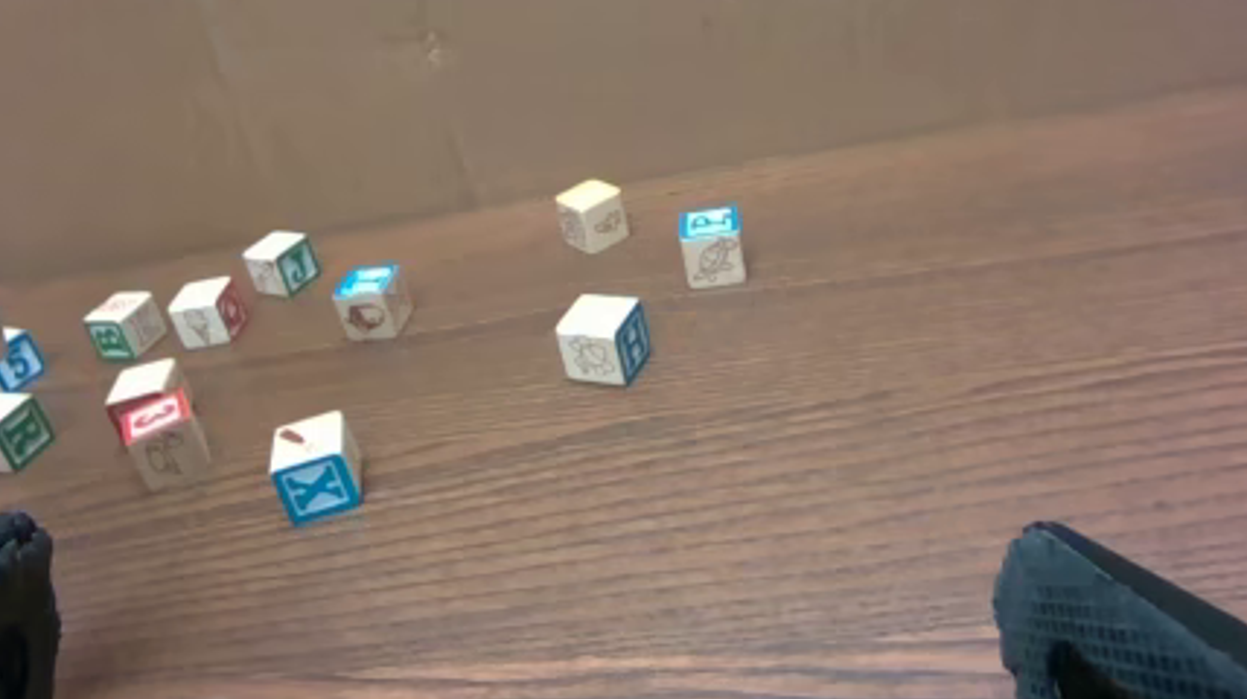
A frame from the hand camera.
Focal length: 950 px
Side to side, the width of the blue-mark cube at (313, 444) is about 3.7 centimeters.
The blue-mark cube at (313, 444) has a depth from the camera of 39.7 centimeters.
